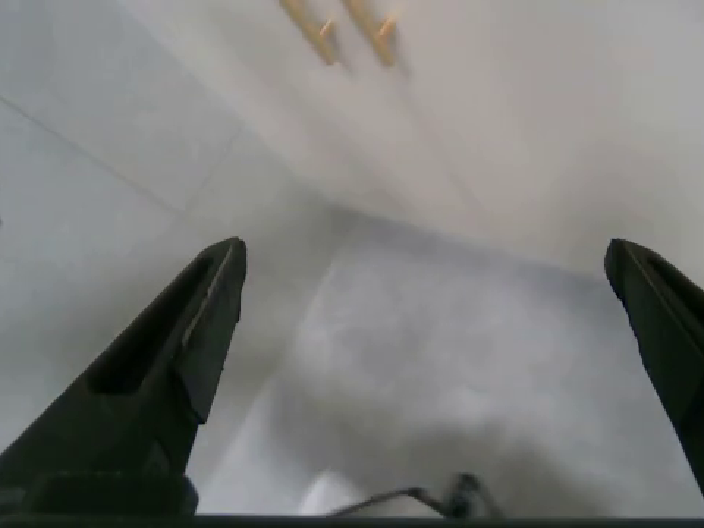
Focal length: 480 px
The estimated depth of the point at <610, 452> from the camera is 28 in.
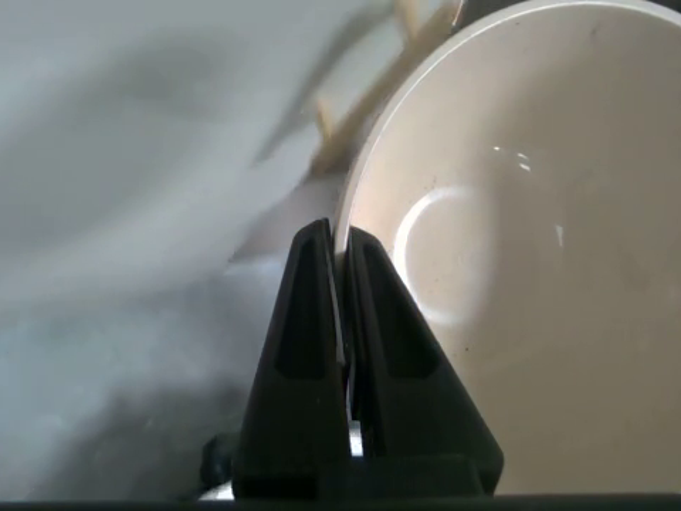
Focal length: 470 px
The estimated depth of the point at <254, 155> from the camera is 14 in.
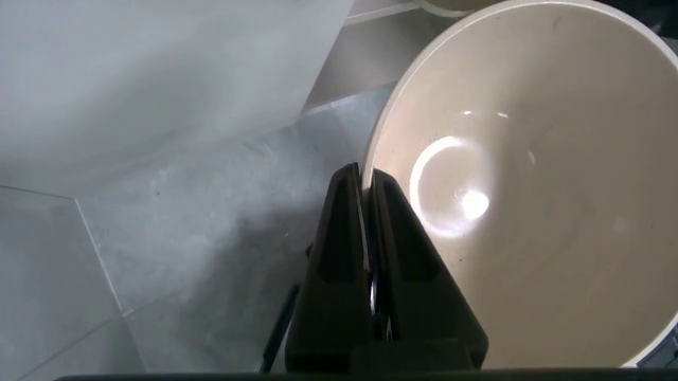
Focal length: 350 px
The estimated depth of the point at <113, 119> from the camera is 14 in.
